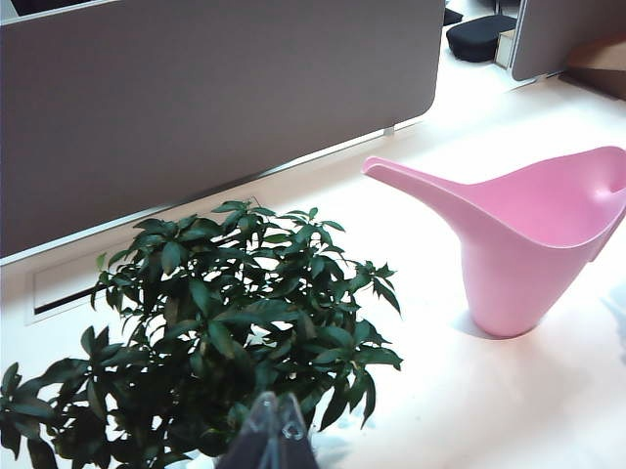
I need to know: is the spot at (540, 384) nearer the camera than the spot at (286, 154) is? Return a boolean.
true
Looking at this photo, would you say the spot at (411, 335) is nearer to the camera than the spot at (481, 114)? Return a boolean.
true
Measure how far the spot at (219, 51) and the spot at (509, 159) are from each other. (in millimetres) Reply in plain English.
About 546 millimetres, straight-line.
From where this photo was taken, how far away is the spot at (219, 51) in millimetres? Reply in plain English.
Roughly 662 millimetres.
I'd like to know which is nearer the camera: the spot at (174, 449) or the spot at (509, 159). Reply in plain English.
It looks like the spot at (174, 449) is nearer.
